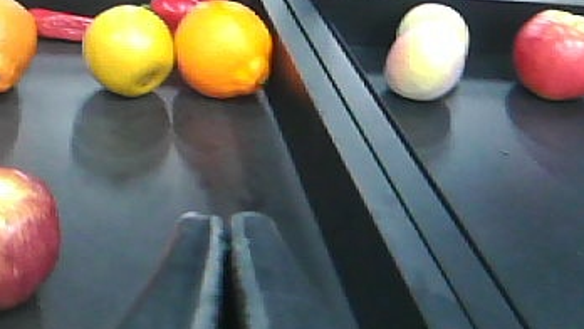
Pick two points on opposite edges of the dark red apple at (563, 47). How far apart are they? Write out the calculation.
Real size ≈ 9.5 cm
Edges: (563, 10), (563, 99)
Apparent size = 99 − 10 = 89 px
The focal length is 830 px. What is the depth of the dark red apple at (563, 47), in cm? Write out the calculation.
Depth = focal length × real size / apparent size = 830 × 9.5 / 89 = 88.6 cm
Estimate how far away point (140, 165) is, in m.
0.672
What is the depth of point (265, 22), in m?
0.854
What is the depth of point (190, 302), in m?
0.090
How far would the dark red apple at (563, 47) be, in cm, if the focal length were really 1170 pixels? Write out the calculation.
Depth = focal length × real size / apparent size = 1170 × 9.5 / 89 = 124.9 cm
